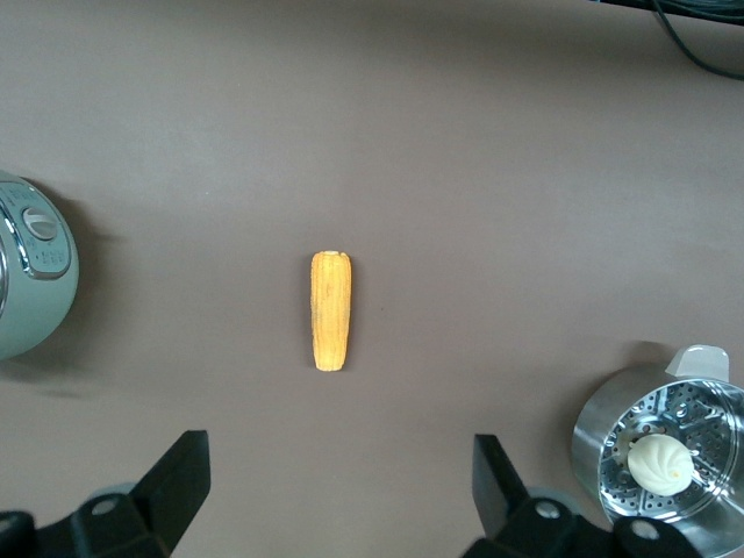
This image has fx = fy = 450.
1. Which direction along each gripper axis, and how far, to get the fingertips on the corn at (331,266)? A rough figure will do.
Left: 0.04 m, up: 0.03 m, forward: 0.40 m.
